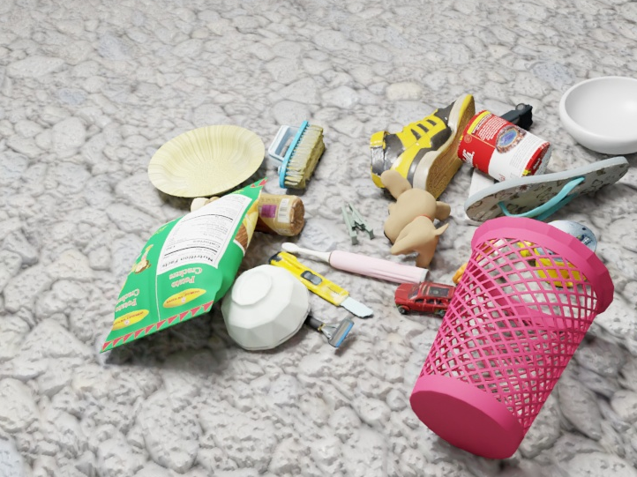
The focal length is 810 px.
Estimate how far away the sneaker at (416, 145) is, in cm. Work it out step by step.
Opposite edges: (371, 157), (474, 113)
Physical span across the view ≈ 17.6 cm
Span in the image = √((474 - 371)² + (157 - 113)²) = 112 px
Depth = focal length × physical span / span in the image = 810 × 17.6 / 112 = 127.3 cm
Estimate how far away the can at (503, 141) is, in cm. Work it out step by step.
Opposite edges: (464, 130), (544, 172)
Physical span across the view ≈ 13.6 cm
Span in the image = √((544 - 464)² + (172 - 130)²) = 90 px
Depth = focal length × physical span / span in the image = 810 × 13.6 / 90 = 122.4 cm
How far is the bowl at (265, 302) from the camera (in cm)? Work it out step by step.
Opposite edges: (221, 307), (310, 307)
Physical span across the view ≈ 11.6 cm
Span in the image = 310 - 221 = 89 px
Depth = focal length × physical span / span in the image = 810 × 11.6 / 89 = 105.6 cm
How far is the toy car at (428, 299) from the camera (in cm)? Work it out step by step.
Opposite edges: (394, 292), (452, 297)
Physical span across the view ≈ 7.7 cm
Span in the image = √((452 - 394)² + (297 - 292)²) = 58 px
Depth = focal length × physical span / span in the image = 810 × 7.7 / 58 = 107.5 cm
